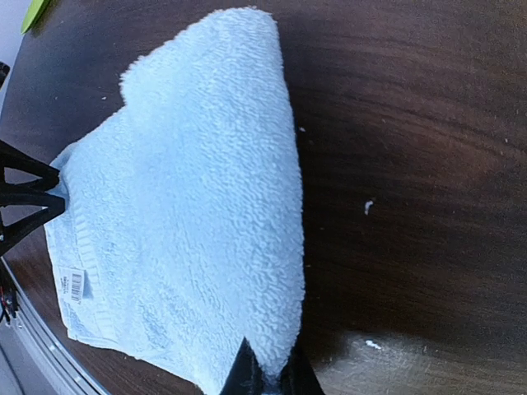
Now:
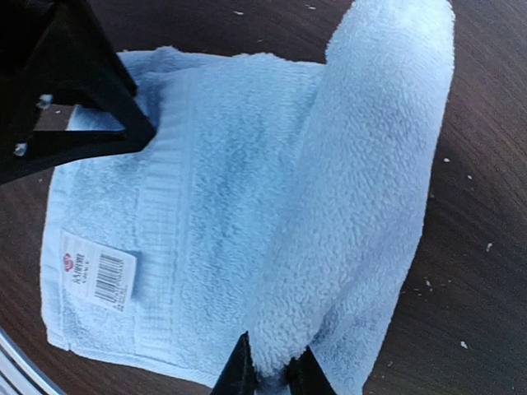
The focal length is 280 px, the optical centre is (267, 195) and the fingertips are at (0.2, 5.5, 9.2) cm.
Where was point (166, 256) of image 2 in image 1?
[93, 269]
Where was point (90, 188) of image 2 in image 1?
[60, 239]
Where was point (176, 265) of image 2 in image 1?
[98, 275]
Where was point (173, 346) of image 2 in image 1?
[114, 330]
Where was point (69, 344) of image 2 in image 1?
[75, 335]
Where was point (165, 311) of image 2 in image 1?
[104, 306]
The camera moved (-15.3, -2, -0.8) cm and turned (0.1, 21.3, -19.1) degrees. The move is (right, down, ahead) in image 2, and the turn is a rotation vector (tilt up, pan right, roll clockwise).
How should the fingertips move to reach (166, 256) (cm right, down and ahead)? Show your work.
Match in image 1: (93, 269)
Lens distortion: too large to triangulate
Depth by eye ~ 12.4 cm
Right of the camera ~ -4.8 cm
Down from the camera ~ 2.8 cm
From the fingertips = (right, down, depth) - fingertips = (-4.8, 2.8, 12.4) - (0.2, 5.5, 9.2) = (-5.0, -2.7, 3.2) cm
Is that point where the fingertips would close? no
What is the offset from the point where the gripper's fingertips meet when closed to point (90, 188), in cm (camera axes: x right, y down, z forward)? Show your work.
Match in image 1: (60, 239)
Lens distortion: too large to triangulate
Depth by eye ~ 12.5 cm
Right of the camera ~ -9.2 cm
Down from the camera ~ -0.4 cm
From the fingertips = (right, down, depth) - fingertips = (-9.2, -0.4, 12.5) - (0.2, 5.5, 9.2) = (-9.4, -5.9, 3.3) cm
Is that point where the fingertips would close? no
